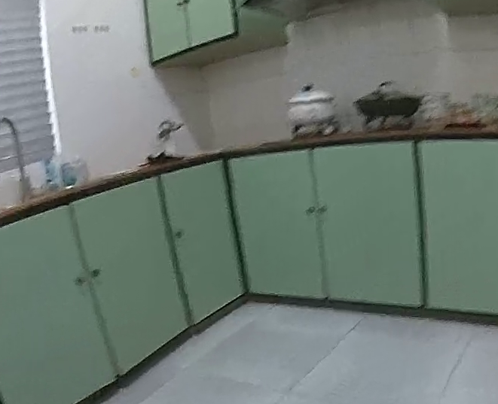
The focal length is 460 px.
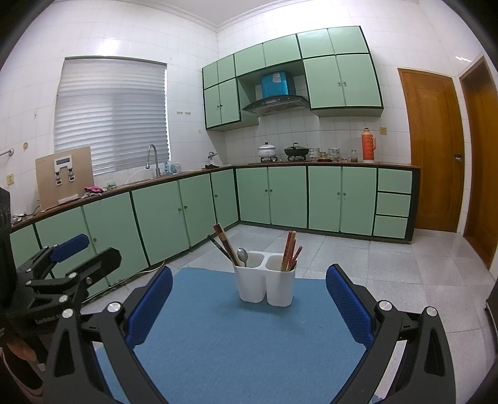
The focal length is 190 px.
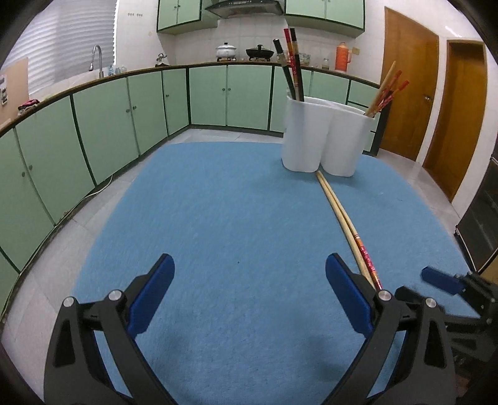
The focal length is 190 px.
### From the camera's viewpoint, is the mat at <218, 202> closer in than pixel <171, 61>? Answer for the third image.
Yes.

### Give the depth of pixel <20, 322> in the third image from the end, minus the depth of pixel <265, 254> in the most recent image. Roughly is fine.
1.2 m.

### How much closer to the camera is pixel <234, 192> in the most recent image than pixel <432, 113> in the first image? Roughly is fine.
1.5 m.

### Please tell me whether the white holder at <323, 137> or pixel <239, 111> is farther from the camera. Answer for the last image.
Pixel <239, 111>.

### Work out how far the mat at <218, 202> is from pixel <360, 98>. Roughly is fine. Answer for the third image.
1.9 m.

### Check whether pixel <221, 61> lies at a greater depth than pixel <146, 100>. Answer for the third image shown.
Yes.

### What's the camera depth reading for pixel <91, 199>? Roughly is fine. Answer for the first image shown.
1.6 m.

